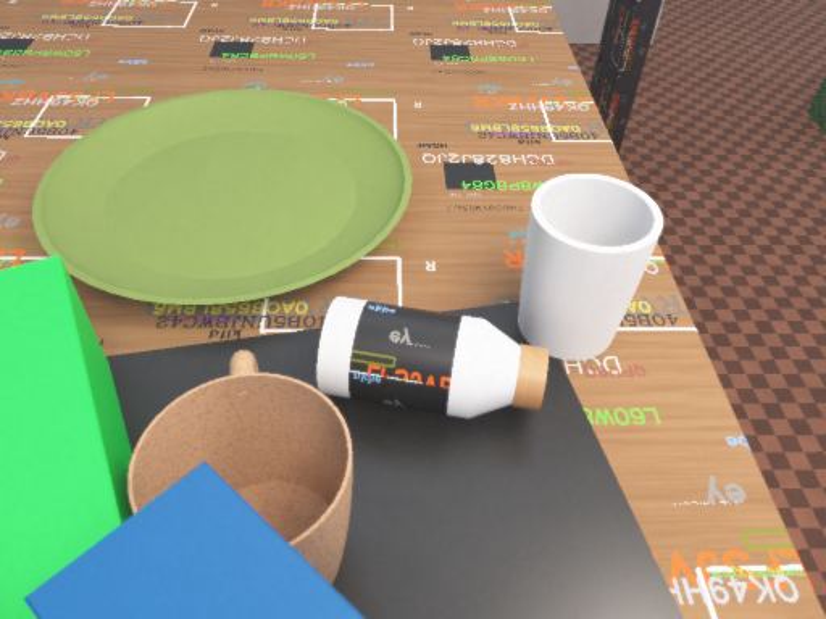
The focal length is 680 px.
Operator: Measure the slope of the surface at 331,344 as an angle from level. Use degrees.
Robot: 40
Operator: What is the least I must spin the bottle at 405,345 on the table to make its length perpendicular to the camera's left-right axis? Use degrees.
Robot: 81
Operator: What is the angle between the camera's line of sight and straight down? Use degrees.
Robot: 45
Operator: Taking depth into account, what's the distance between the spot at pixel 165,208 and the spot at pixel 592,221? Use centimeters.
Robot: 27.1
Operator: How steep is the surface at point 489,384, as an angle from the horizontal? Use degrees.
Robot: 63
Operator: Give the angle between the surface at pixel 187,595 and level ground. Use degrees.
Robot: 0
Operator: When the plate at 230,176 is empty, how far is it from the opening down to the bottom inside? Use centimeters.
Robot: 1.5
